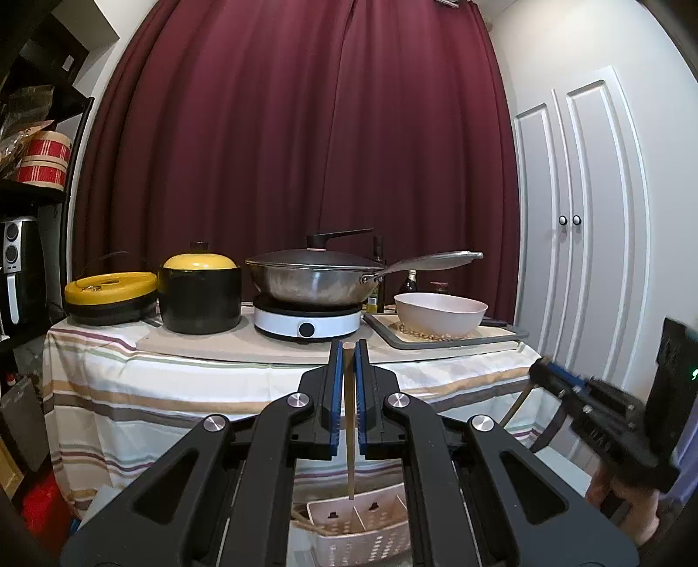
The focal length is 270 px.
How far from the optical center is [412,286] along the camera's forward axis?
88.2 cm

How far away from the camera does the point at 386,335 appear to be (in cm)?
59.1

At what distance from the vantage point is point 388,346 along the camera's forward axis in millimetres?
558

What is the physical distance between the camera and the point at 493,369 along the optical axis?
19.39 inches

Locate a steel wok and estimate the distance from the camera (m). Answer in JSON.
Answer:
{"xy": [314, 284], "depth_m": 0.499}

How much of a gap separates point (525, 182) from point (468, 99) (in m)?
0.44

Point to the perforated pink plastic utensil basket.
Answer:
[349, 530]

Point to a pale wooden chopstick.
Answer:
(349,419)

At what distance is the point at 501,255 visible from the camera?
0.89 m

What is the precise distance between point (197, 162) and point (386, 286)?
81.7cm

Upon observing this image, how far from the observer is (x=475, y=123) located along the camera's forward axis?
0.86 m

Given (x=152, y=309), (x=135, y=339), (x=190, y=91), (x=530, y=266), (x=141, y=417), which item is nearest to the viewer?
(x=141, y=417)

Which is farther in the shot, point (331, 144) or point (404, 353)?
point (331, 144)

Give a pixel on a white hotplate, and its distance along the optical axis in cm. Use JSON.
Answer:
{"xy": [308, 323], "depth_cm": 50.2}

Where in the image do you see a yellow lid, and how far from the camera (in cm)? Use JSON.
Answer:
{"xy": [200, 261], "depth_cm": 50.9}

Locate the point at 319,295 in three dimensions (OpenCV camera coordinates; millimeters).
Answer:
(-55, 27, 511)

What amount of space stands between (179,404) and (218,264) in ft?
1.01

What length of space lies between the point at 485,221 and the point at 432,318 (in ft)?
1.92

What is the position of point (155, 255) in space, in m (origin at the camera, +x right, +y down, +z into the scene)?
(-0.675, -0.090, 0.760)

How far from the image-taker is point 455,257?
16.63 inches

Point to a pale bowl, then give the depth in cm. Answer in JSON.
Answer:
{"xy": [441, 314], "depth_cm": 52.6}

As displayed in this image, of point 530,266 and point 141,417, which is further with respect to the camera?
point 530,266

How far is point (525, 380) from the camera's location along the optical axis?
49.2 centimetres
